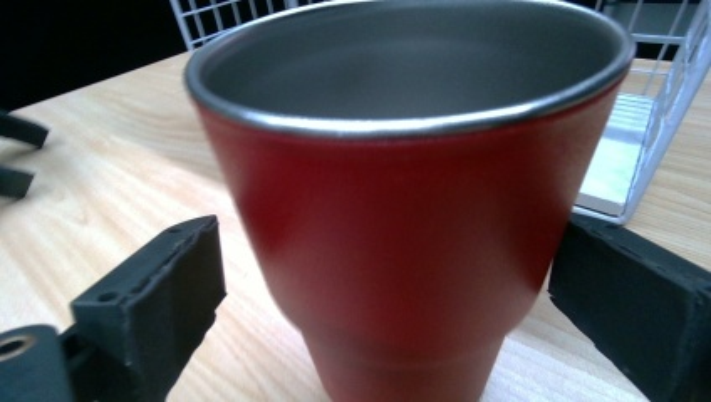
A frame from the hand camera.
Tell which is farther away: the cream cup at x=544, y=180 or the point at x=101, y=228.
Not in view.
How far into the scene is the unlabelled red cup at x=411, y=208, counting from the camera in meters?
About 0.055 m.
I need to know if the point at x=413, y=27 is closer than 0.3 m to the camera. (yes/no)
Yes.
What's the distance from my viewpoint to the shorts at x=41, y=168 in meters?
Not visible.
